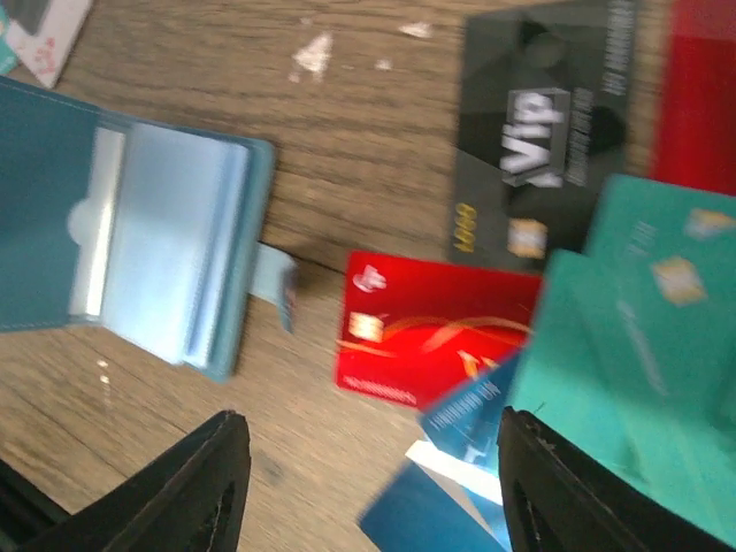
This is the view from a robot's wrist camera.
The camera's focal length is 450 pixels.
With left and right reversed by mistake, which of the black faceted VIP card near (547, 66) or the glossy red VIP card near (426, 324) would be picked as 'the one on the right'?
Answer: the glossy red VIP card
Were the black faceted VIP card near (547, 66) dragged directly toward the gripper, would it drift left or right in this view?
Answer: left
